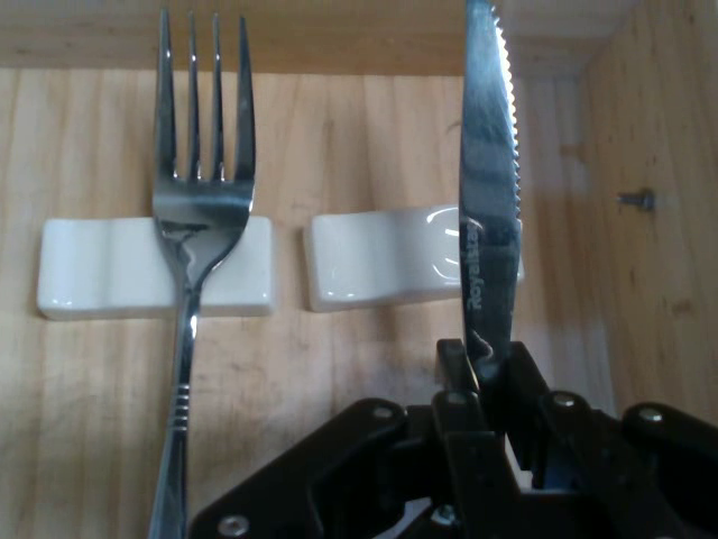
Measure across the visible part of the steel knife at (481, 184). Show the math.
True size ≈ 1.4 cm
Edge pixels: (460, 184), (517, 184)
Size in the image = 517 − 460 = 57 px
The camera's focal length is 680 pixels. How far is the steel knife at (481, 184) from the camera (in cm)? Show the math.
Depth = focal length × true size / size in the image = 680 × 1.4 / 57 = 16.7 cm
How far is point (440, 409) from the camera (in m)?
0.136
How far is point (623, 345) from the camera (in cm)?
24.1
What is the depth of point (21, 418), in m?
0.222
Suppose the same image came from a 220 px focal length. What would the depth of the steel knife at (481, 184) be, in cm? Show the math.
Depth = focal length × true size / size in the image = 220 × 1.4 / 57 = 5.4 cm
